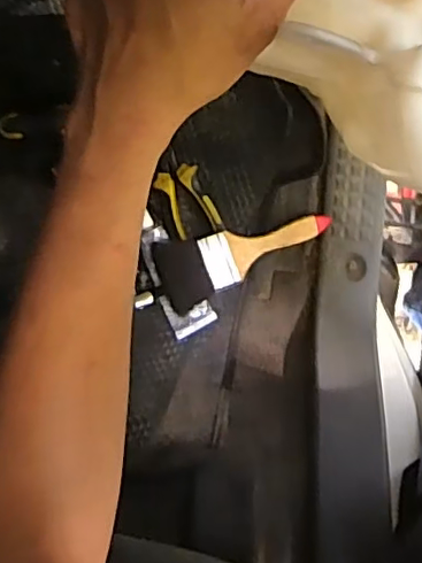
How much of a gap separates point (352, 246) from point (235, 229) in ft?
0.407

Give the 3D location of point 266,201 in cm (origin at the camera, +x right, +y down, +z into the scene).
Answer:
(5.8, -8.4, 67.4)

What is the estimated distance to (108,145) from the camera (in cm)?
29.6

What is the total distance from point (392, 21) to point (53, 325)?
0.695 feet

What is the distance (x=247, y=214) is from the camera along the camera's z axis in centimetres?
67.6

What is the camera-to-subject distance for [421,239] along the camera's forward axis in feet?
3.122

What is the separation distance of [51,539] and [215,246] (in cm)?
37.0

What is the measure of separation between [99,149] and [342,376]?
415 millimetres

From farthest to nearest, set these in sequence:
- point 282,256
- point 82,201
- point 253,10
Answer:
1. point 282,256
2. point 82,201
3. point 253,10

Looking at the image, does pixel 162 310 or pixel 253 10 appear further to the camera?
pixel 162 310

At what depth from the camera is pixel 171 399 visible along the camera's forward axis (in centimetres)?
63.5

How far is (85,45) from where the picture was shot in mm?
302

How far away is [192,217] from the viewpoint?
67.9 centimetres

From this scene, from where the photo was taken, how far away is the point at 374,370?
2.143 feet

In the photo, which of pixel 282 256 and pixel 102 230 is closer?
pixel 102 230

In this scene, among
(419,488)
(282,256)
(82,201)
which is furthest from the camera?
(282,256)

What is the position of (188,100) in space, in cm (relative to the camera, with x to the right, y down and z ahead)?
(-1.1, -8.5, 29.5)

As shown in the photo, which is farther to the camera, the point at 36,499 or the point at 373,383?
the point at 373,383

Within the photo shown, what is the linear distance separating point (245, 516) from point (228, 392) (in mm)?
128

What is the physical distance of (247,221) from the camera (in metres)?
0.677

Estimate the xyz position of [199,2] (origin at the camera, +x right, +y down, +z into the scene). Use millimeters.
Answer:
(-5, -120, 264)

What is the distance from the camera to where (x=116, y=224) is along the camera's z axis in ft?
1.007

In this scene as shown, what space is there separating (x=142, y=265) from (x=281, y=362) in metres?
0.172
